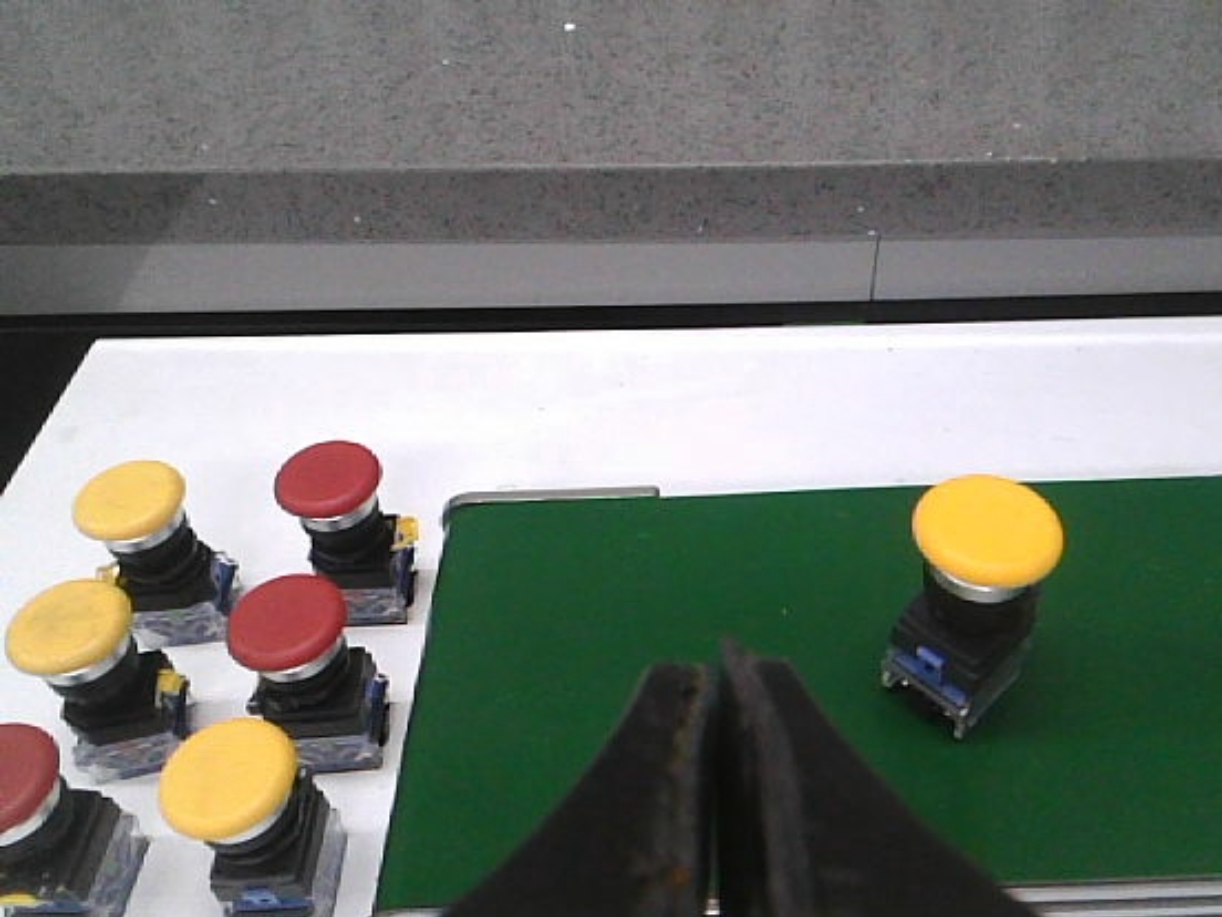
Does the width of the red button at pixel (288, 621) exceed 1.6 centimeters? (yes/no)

Yes.

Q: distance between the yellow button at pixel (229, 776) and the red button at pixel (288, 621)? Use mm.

About 55 millimeters.

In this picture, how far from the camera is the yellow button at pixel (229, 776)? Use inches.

About 12.3 inches.

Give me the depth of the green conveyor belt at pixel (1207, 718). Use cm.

About 32.5 centimeters.

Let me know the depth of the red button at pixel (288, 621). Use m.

About 0.351 meters.

